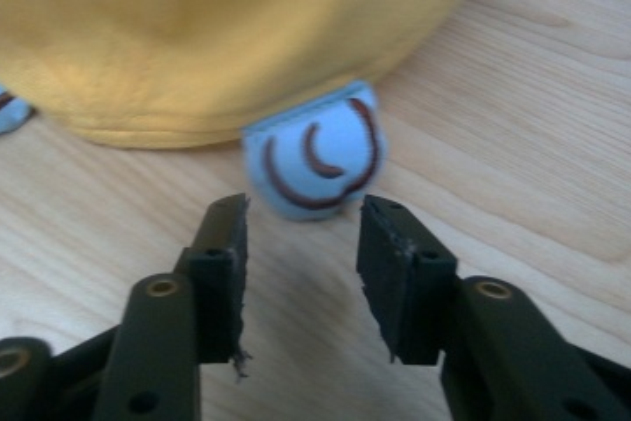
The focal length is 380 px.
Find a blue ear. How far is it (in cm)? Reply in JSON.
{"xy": [316, 146], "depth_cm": 11.2}
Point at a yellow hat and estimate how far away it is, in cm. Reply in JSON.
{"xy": [156, 74], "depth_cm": 11.2}
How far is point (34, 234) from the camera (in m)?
0.121
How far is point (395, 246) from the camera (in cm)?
7.8
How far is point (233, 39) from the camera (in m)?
0.099
